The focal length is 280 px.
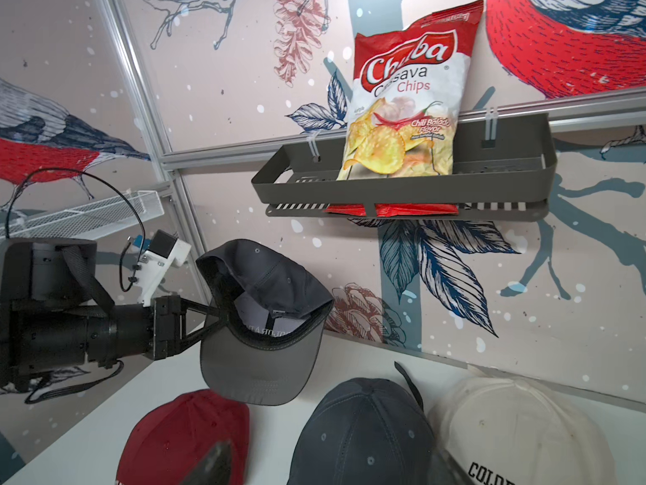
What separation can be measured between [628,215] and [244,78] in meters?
0.689

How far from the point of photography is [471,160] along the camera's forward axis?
1.325ft

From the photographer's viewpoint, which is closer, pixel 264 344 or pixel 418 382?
pixel 264 344

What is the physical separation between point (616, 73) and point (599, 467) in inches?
17.41

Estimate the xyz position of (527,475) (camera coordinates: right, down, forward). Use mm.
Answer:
(229, 243, 311)

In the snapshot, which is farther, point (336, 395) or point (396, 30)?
point (396, 30)

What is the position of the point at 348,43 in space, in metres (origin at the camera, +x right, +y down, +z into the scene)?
(0.043, -0.314, 0.475)

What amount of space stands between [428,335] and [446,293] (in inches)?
4.06

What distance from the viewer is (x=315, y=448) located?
351 mm

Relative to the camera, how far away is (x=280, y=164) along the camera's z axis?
523mm

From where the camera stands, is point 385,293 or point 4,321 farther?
point 385,293

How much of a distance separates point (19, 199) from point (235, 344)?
0.511 meters

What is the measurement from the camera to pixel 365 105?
422 mm

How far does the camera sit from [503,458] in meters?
0.326

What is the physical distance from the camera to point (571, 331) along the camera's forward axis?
0.476 m

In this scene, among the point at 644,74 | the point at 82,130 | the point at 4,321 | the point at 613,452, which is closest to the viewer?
the point at 4,321

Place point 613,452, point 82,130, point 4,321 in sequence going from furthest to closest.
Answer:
point 82,130 > point 613,452 > point 4,321

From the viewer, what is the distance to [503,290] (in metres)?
0.510

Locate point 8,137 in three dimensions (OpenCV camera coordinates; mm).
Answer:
(-573, -178, 535)

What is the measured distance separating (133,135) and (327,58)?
51.6cm

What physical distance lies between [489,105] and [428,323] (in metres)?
0.399

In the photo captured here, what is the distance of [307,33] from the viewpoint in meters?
0.498

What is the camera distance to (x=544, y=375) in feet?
1.682
